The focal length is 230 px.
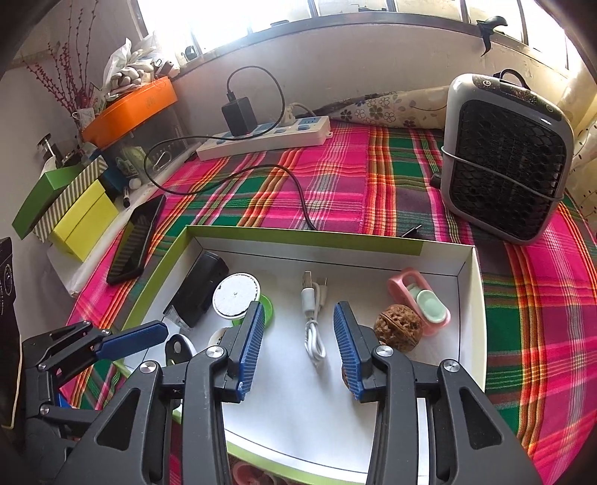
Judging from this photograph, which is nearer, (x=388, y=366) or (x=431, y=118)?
(x=388, y=366)

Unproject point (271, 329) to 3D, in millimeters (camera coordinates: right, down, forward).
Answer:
(-18, 56, 155)

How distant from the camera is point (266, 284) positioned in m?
0.181

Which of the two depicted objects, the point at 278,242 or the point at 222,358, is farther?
the point at 278,242

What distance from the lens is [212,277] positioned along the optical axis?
174mm

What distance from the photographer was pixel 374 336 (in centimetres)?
8.9

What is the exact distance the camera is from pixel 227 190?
300mm

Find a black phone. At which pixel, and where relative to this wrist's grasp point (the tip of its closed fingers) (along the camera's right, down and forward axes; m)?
(136,241), offset (-0.225, -0.049, 0.136)

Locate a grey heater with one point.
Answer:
(504, 160)

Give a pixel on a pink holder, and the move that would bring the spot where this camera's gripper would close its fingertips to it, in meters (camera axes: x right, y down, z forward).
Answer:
[418,300], offset (0.070, -0.007, -0.010)

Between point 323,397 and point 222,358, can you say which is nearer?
point 222,358

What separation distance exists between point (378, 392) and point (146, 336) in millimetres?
150

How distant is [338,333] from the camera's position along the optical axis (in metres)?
0.107

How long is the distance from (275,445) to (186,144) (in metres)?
0.639

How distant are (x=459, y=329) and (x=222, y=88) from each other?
576 millimetres

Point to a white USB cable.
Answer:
(312, 317)

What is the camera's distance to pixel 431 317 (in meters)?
0.111

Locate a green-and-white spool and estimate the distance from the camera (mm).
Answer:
(239,297), 140 mm

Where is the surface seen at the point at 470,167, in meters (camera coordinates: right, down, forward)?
(0.136, -0.065, 0.133)

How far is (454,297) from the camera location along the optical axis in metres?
0.133

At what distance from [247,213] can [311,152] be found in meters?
0.142

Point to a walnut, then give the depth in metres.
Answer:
[397, 328], 0.113 metres

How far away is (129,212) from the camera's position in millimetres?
377
